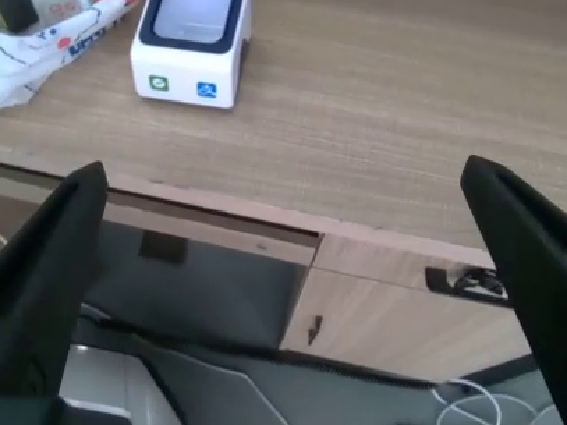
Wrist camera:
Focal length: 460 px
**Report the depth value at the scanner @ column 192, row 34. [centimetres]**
Roughly 40.1 centimetres from the viewpoint.

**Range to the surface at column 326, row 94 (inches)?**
The surface at column 326, row 94 sits about 18.0 inches away.

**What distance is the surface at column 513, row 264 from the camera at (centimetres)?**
10.5 centimetres.

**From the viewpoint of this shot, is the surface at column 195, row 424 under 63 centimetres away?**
no

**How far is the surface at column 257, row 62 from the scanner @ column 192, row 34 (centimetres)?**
Approximately 8.7 centimetres.

